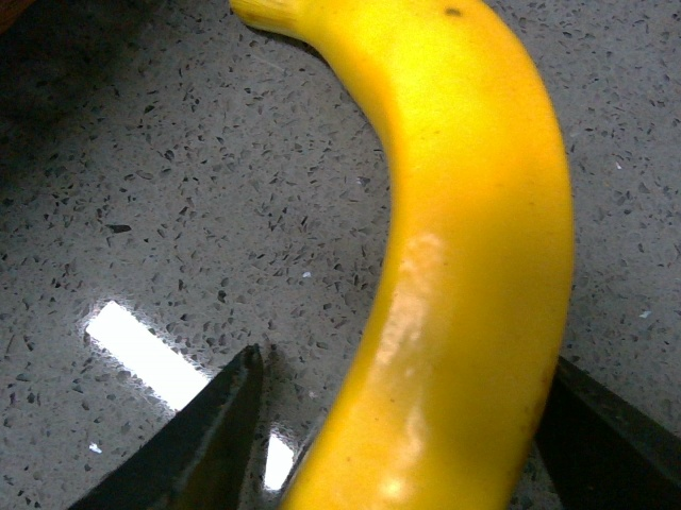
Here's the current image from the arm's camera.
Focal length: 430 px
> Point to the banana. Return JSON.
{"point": [468, 267]}
